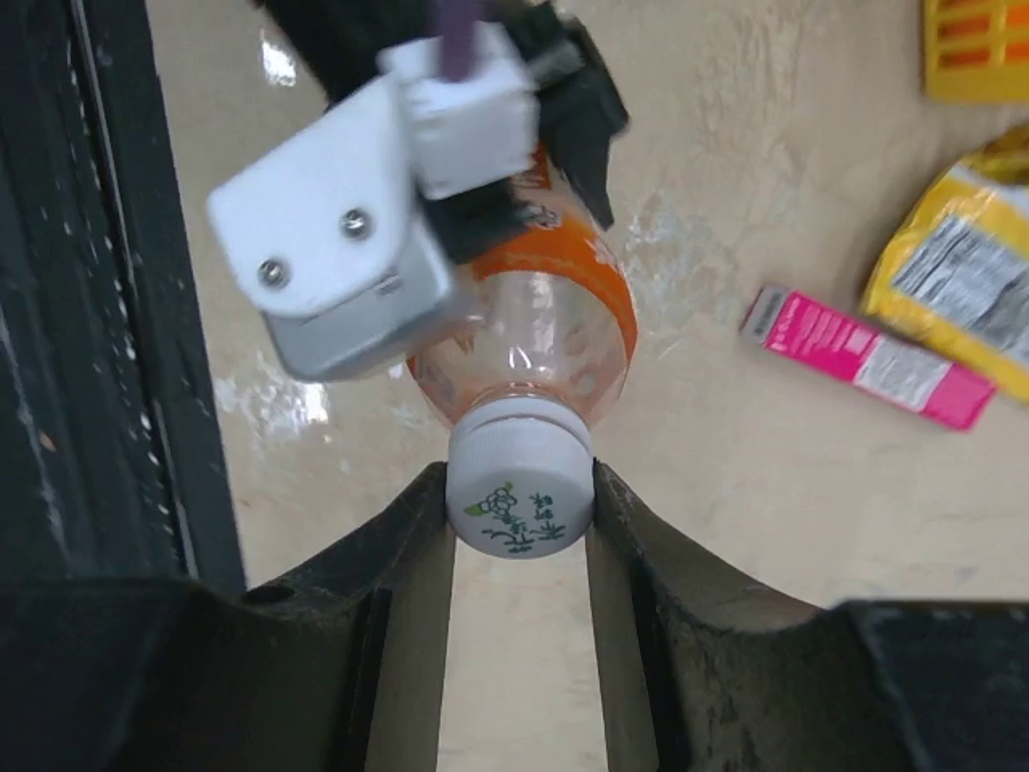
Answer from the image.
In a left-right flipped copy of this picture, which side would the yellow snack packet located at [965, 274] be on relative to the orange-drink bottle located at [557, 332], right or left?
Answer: Left.
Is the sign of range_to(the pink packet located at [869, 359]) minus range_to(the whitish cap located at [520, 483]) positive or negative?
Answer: Positive.
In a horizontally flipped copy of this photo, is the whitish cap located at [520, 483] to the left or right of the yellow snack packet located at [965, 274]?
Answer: Right.
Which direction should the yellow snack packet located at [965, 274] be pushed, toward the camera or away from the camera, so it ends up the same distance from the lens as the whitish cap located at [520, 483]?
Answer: Toward the camera.
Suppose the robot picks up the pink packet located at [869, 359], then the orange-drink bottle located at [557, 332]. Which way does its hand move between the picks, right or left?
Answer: Left.
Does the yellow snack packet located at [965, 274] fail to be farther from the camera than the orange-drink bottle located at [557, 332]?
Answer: No.
